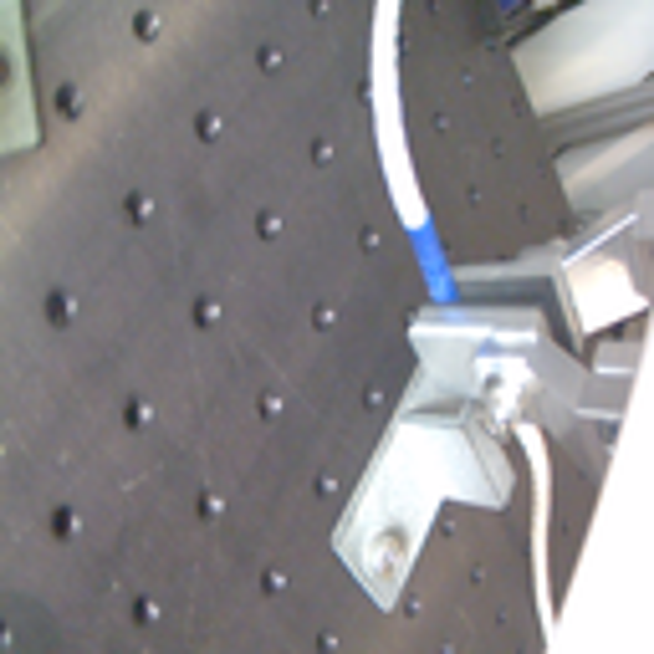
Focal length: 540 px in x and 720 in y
The metal bracket at (436, 447) or the spot at (421, 109): which one is nearer the camera?
[A] the spot at (421, 109)
[B] the metal bracket at (436, 447)
=> [B]
What depth would a depth sensor at the camera report for the spot at (513, 212)?
[A] 20.3cm
[B] 37.3cm
=> [A]
Which of these two is further from the camera: the spot at (319, 574), the spot at (114, 181)?
[A] the spot at (114, 181)
[B] the spot at (319, 574)
=> [B]
Is the spot at (390, 232) further away from the camera than the spot at (206, 263)?
[A] No
[B] Yes
=> [B]
Find the distance between the spot at (28, 135) and the camera.
[A] 9.8cm
[B] 6.3cm
[C] 15.3cm
=> [A]
